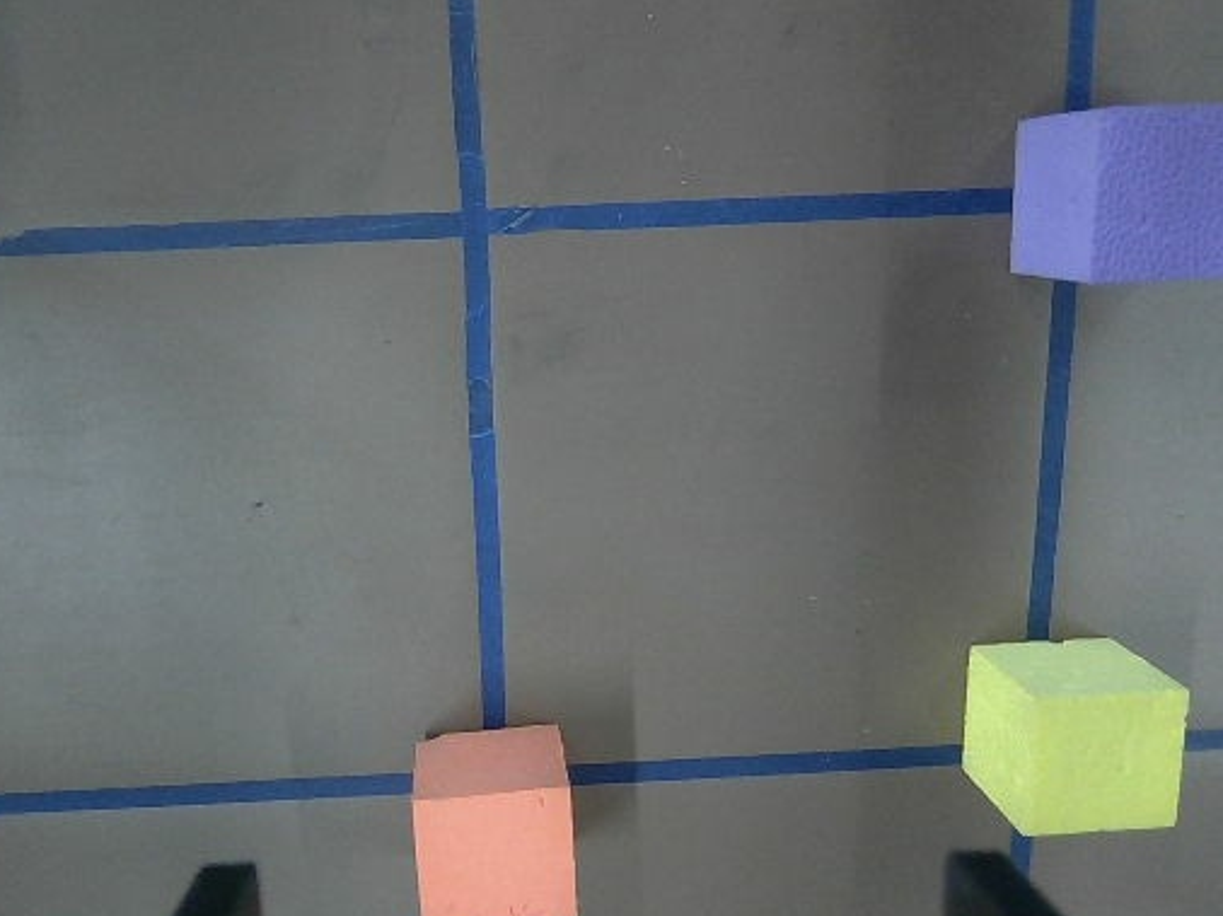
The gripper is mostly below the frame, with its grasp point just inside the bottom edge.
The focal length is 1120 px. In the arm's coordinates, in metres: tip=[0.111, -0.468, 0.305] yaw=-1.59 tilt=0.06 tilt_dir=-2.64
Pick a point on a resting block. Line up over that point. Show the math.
Resting block: at (1127, 194)
Going straight down, the gripper lands at: (520, 497)
Gap right in the image: about 0.208 m
Gap up in the image: about 0.113 m
Image right, in the arm's axes = (cos(yaw), sin(yaw)) = (cos(-1.59), sin(-1.59)) = (-0.019, -1.000)
Image up, in the arm's axes = (-sin(yaw), cos(yaw)) = (1.000, -0.019)
Move = gap right * image right + gap up * image up = 0.208 * (-0.019, -1.000) + 0.113 * (1.000, -0.019) = (0.109, -0.210) m
Target = tip + move = (0.111, -0.468) + (0.109, -0.210) = (0.220, -0.678) m
Distance to move = sqrt(0.109^2 + (-0.210)^2) = 0.237 m
Lined up to begin with (within 0.02 m)? 0.237 >= 0.02, so no
